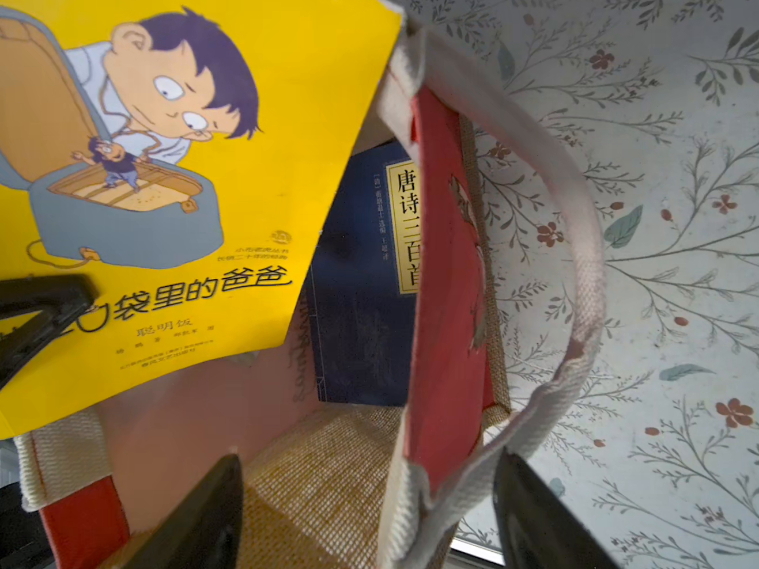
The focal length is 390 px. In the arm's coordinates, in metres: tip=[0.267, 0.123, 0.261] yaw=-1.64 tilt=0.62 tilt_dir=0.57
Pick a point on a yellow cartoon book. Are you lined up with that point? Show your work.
Yellow cartoon book: pixel (109, 85)
Where the gripper would land if lowered straight down: (495, 331)
Offset right in the picture ≈ -0.084 m
Offset up in the picture ≈ 0.099 m
Picture right, in the arm's axes = (cos(yaw), sin(yaw)) = (cos(-1.64), sin(-1.64)) = (-0.069, -0.998)
Picture up, in the arm's axes = (-sin(yaw), cos(yaw)) = (0.998, -0.069)
Move = offset right × picture right + offset up × picture up = -0.084 × (-0.069, -0.998) + 0.099 × (0.998, -0.069) = (0.105, 0.077) m
New position = tip + move = (0.267, 0.123) + (0.105, 0.077) = (0.372, 0.200) m
Distance to move = √(0.105² + 0.077²) = 0.130 m
Lined up (within 0.02 m)? 0.130 ≥ 0.02, so no
